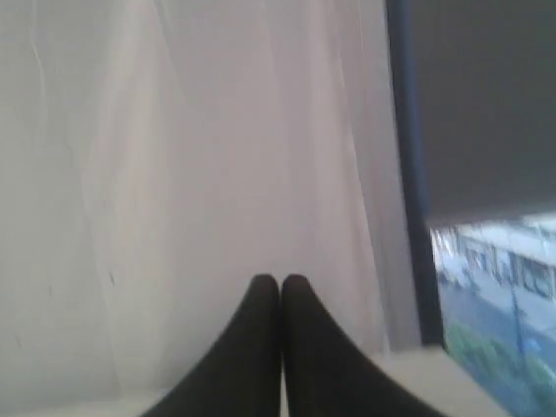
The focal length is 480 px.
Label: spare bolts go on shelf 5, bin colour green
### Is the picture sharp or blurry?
blurry overall

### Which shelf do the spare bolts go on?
shelf 5

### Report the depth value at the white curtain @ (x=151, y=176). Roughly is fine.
0.67 m

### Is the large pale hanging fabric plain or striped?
plain

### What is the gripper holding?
nothing

